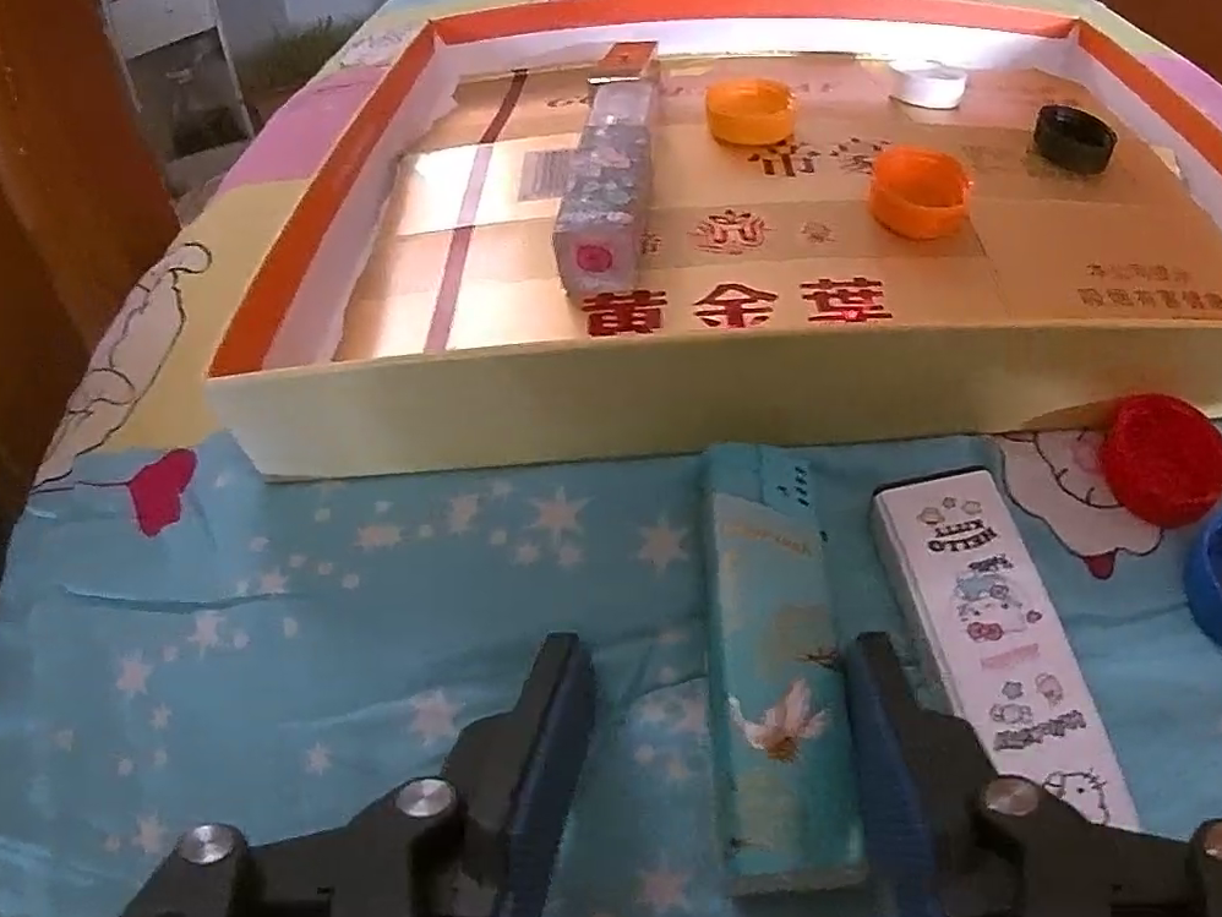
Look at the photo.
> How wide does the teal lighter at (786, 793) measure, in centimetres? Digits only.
2.1
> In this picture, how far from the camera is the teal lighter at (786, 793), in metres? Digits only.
0.102
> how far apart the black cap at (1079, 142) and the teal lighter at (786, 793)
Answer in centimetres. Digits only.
24.0
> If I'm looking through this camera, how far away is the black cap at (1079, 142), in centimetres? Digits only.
23.2
